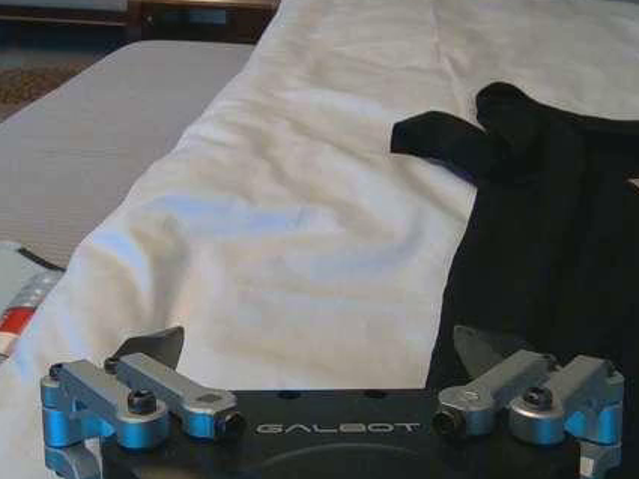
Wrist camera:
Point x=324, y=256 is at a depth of 42.2 centimetres.
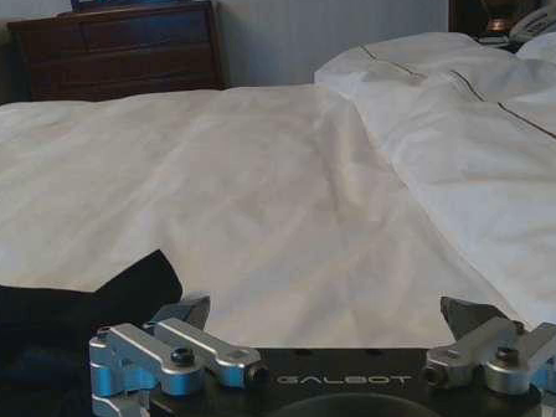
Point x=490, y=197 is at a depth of 44.2 centimetres.
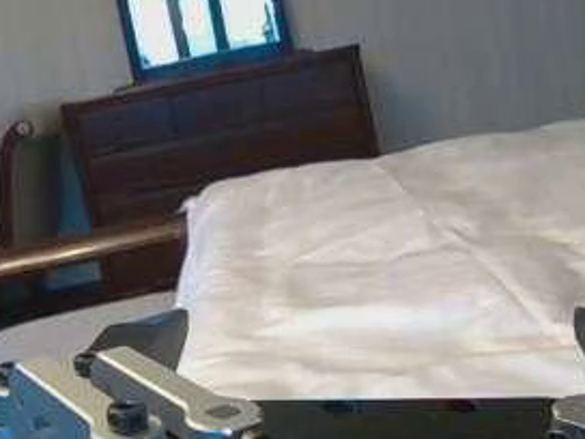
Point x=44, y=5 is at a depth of 360.1 centimetres.
